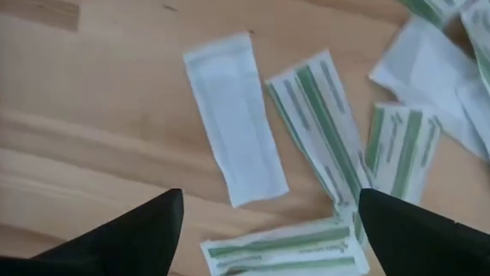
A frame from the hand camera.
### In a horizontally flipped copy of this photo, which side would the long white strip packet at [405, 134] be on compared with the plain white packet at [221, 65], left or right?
left

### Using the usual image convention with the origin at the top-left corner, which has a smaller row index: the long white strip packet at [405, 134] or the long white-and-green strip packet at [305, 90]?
the long white-and-green strip packet

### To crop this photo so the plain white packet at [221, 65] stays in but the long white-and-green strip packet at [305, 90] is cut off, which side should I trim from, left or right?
right

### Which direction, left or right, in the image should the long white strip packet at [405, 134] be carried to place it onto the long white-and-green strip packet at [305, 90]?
left

